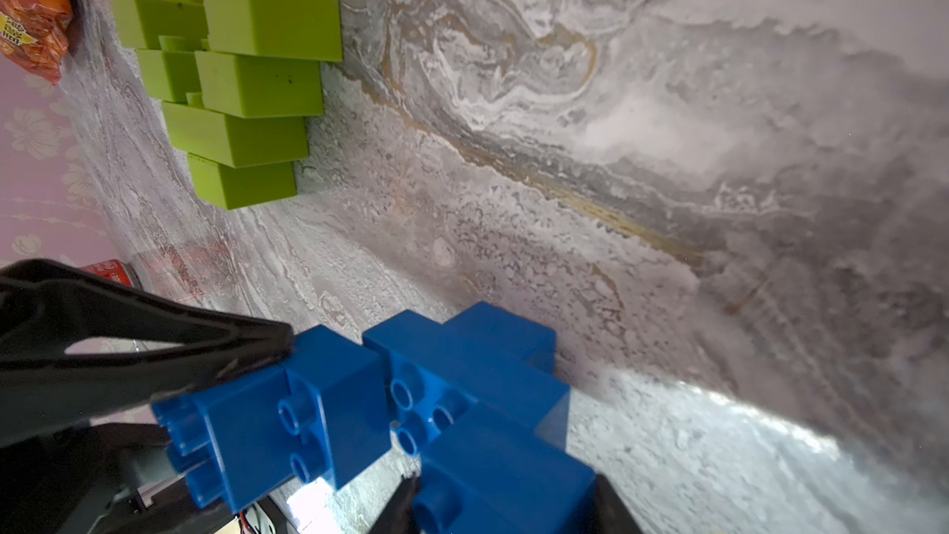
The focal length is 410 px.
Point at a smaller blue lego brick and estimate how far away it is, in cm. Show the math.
Location: (487, 462)
Edges: (422, 467), (591, 496)
Apparent size = sqrt((591 - 422)^2 + (496 - 467)^2) = 171 px
Real size: about 3.5 cm
Distance = focal length * real size / apparent size = 410 * 3.5 / 171 = 8.4 cm
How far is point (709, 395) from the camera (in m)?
0.107
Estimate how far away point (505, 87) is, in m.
0.116
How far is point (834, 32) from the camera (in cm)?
7.3
